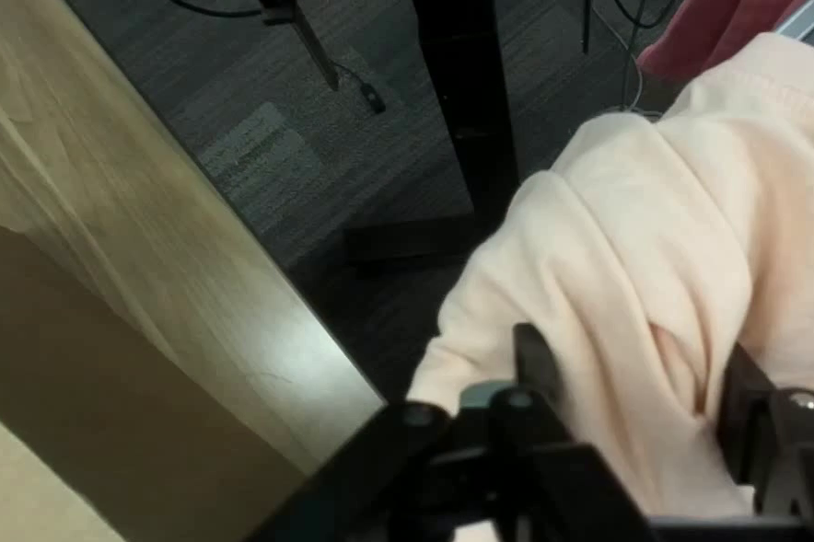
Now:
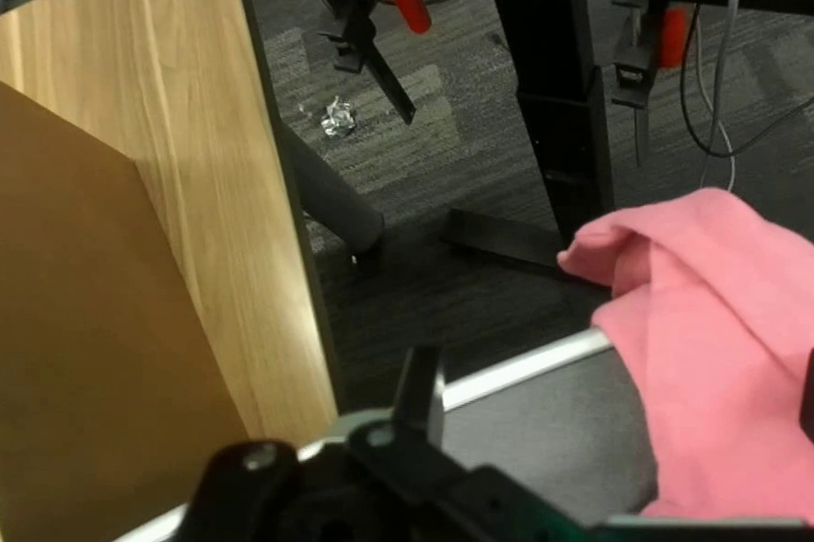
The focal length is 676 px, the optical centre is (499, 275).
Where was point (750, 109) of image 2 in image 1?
[586, 52]
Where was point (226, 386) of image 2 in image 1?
[243, 424]
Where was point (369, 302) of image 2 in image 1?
hidden
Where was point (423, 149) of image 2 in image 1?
[289, 186]
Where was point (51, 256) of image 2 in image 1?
[8, 314]
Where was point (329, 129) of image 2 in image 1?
hidden
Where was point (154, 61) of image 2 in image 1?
[2, 121]
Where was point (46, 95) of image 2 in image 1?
out of view
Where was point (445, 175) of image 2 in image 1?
[322, 203]
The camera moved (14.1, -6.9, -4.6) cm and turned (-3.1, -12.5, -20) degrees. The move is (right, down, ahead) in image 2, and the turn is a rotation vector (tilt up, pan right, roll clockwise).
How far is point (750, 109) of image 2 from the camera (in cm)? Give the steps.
Same point in image 1: (586, 52)
Lens distortion: small
With the camera's turn undone = (586, 52) rotated by (3.1, 12.5, 20) degrees = (829, 69)
Parallax in x = 829 − 750 = 79 px
Pixels from centre = 829 − 499 = 330 px
Depth = (focal length × move right − pixels from centre × move ahead) / parallax = (676 × 14.1 − 330 × (-4.6)) / 79 = (9531.6 − (-1518)) / 79 = 11049.6 / 79 = 139.9 cm
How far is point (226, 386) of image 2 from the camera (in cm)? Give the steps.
Same point in image 1: (243, 424)
Lens distortion: small
With the camera's turn undone = (243, 424) rotated by (3.1, 12.5, 20) degrees = (373, 314)
Parallax in x = 373 − 226 = 147 px
Pixels from centre = 373 − 499 = -126 px
Depth = (focal length × move right − pixels from centre × move ahead) / parallax = (676 × 14.1 − (-126) × (-4.6)) / 147 = (9531.6 − 579.6) / 147 = 8952 / 147 = 60.9 cm
